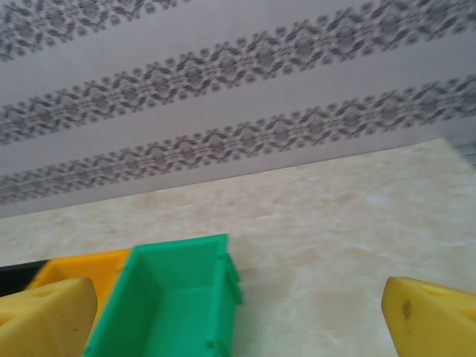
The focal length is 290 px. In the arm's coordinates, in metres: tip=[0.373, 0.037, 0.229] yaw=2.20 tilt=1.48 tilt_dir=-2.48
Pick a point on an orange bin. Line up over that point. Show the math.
Orange bin: pixel (103, 268)
Where the gripper would land: below the picture
Error right in the picture ≈ -0.218 m
Error up in the picture ≈ 0.193 m
Picture right, in the arm's axes = (cos(yaw), sin(yaw)) = (cos(2.20), sin(2.20)) = (-0.589, 0.808)
Picture up, in the arm's axes = (-sin(yaw), cos(yaw)) = (-0.808, -0.589)
Move = error right · picture right + error up · picture up = -0.218 · (-0.589, 0.808) + 0.193 · (-0.808, -0.589) = (-0.028, -0.290) m
New position = tip + move = (0.373, 0.037) + (-0.028, -0.290) = (0.345, -0.253) m
Length of the move = √((-0.028)² + (-0.290)²) = 0.291 m
Lined up before moving (within 0.02 m)? 0.291 ≥ 0.02, so no
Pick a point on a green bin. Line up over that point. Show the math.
Green bin: pixel (171, 308)
Where the gripper would land: below the picture
Error right in the picture ≈ -0.145 m
Error up in the picture ≈ 0.163 m
Picture right, in the arm's axes = (cos(yaw), sin(yaw)) = (cos(2.20), sin(2.20)) = (-0.589, 0.808)
Picture up, in the arm's axes = (-sin(yaw), cos(yaw)) = (-0.808, -0.589)
Move = error right · picture right + error up · picture up = -0.145 · (-0.589, 0.808) + 0.163 · (-0.808, -0.589) = (-0.046, -0.213) m
New position = tip + move = (0.373, 0.037) + (-0.046, -0.213) = (0.327, -0.176) m
Length of the move = √((-0.046)² + (-0.213)²) = 0.218 m
Lined up before moving (within 0.02 m)? 0.218 ≥ 0.02, so no
